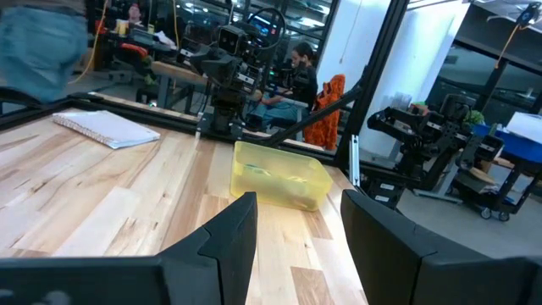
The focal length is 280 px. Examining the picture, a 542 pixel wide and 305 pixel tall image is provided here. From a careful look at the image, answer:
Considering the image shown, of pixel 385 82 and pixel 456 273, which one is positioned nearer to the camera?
pixel 456 273

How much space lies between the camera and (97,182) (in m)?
0.41

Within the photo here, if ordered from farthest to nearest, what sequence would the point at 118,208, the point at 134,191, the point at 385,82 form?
the point at 385,82 > the point at 134,191 > the point at 118,208

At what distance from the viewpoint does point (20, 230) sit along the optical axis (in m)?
0.29

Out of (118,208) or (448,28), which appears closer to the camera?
(118,208)

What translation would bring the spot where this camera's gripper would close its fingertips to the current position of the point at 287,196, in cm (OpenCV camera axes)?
(1.4, 5.5, 37.5)

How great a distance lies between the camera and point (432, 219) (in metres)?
2.88

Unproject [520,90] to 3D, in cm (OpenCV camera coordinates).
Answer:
(388.4, -102.2, 427.5)

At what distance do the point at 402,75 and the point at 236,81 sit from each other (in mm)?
4228

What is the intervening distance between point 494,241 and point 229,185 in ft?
11.00

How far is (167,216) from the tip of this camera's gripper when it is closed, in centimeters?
32.9

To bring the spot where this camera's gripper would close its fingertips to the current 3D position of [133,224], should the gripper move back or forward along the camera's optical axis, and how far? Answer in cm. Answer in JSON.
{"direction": "forward", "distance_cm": 24.3}

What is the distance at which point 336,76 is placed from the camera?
267.2 cm

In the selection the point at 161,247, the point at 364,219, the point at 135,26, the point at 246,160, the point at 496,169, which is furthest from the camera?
the point at 135,26

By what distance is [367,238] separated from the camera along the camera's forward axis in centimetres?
8.2

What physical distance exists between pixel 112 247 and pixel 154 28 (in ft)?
14.12

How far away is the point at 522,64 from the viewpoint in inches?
165.81

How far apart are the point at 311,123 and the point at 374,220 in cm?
70.2

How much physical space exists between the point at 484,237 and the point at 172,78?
3324mm

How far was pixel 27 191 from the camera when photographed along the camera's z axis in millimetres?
354

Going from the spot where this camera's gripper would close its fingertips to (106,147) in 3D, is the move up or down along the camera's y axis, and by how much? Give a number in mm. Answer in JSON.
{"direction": "up", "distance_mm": 33}

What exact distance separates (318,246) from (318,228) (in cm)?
5.3

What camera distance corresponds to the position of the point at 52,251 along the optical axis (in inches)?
11.15

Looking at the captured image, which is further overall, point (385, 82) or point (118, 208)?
point (385, 82)

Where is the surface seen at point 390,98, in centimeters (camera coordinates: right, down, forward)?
(181.8, -87.7, 424.4)

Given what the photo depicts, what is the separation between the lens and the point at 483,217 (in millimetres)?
3358

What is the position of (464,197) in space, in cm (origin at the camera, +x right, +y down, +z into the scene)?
(247.3, 55.3, 352.2)
